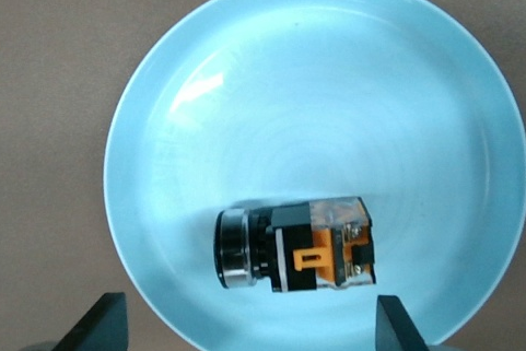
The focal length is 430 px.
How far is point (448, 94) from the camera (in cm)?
18.4
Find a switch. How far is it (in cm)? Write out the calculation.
Location: (296, 247)
Opposite edges: (213, 252), (371, 240)
Apparent size = sqrt((371 - 213)**2 + (252 - 240)**2) = 158 px
Physical size ~ 6.6 cm
Depth = focal length * physical size / apparent size = 430 * 6.6 / 158 = 18.0 cm
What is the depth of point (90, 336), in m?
0.122
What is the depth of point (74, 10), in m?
0.191
